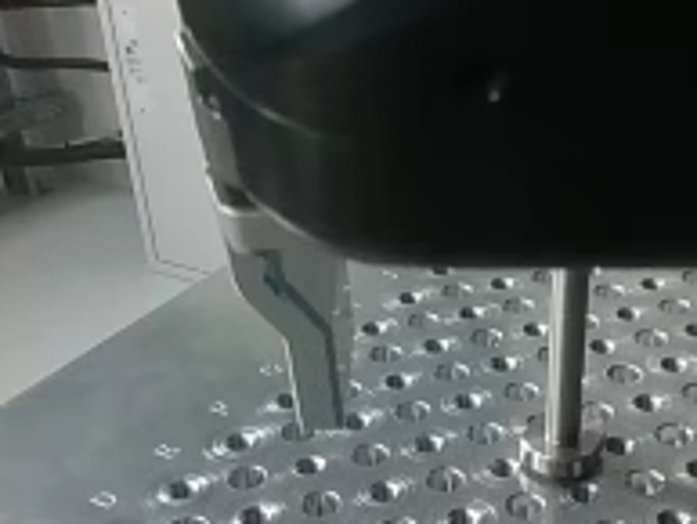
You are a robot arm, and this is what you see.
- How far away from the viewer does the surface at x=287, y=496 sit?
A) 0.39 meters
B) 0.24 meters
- B
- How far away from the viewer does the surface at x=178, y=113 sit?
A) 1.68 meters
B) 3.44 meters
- A
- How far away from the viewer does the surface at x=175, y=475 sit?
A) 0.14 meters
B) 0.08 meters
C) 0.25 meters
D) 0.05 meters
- C
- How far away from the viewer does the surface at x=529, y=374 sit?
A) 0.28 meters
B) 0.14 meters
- A
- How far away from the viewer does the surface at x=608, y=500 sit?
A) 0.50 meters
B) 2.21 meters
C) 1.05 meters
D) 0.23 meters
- D
